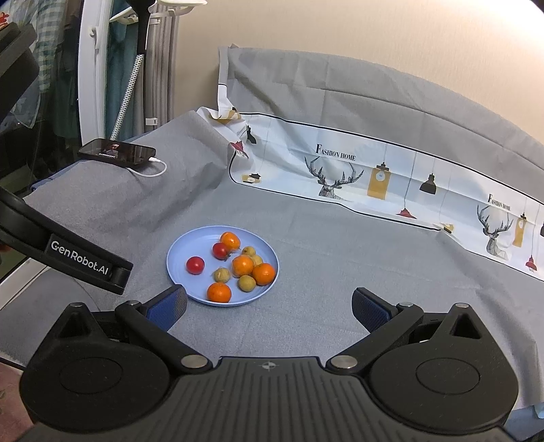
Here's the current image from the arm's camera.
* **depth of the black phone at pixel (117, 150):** 0.403 m
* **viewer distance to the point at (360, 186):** 0.749 m
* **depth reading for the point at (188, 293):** 0.373 m
